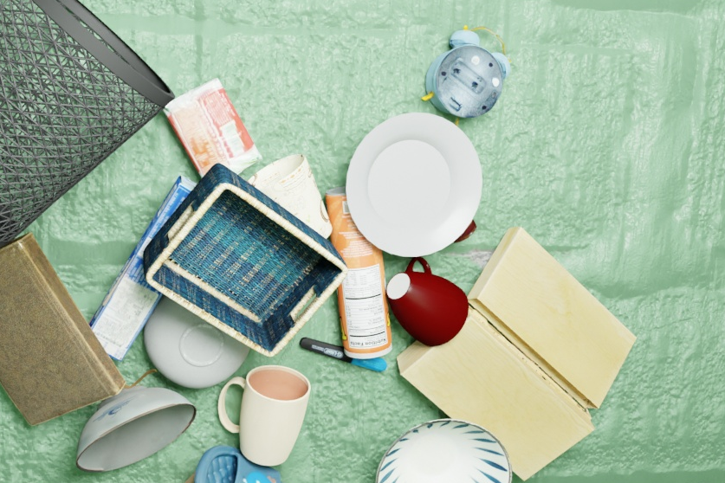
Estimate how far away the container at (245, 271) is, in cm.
89.2
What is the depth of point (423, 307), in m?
0.963
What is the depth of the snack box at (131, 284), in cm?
94.3
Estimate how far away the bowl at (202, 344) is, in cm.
97.4
